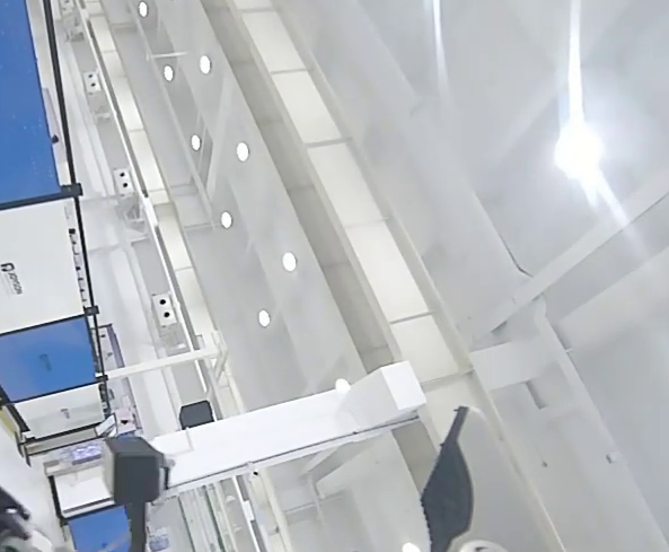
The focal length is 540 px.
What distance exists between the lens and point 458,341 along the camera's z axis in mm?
9740

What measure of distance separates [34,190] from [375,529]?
879.0 cm

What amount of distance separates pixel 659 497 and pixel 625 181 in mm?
4366

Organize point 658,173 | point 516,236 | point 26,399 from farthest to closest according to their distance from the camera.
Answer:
point 516,236
point 658,173
point 26,399

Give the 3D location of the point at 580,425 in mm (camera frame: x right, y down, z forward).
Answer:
(3761, 2335, 9099)

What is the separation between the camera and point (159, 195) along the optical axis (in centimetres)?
1057.2

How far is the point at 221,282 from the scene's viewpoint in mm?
10668

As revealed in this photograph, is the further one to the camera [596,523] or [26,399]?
[596,523]

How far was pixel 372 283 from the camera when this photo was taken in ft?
31.520

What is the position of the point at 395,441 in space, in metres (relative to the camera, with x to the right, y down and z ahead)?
(1.105, 2.902, 9.675)

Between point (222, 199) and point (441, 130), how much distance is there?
407.4 cm

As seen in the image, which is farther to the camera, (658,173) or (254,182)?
(254,182)

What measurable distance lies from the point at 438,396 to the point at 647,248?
338.5cm

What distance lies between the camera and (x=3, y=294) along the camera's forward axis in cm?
342.8

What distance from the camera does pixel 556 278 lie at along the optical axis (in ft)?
29.254

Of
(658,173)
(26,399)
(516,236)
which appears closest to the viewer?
(26,399)

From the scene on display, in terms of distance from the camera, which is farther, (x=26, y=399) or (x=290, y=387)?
(x=290, y=387)

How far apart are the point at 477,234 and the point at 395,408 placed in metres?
3.094

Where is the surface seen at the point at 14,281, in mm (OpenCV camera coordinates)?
(-2160, -18, 3386)

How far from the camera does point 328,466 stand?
10216 mm

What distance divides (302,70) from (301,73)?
0.100 metres

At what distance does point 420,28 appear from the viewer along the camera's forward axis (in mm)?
9938

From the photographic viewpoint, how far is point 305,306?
10.323m
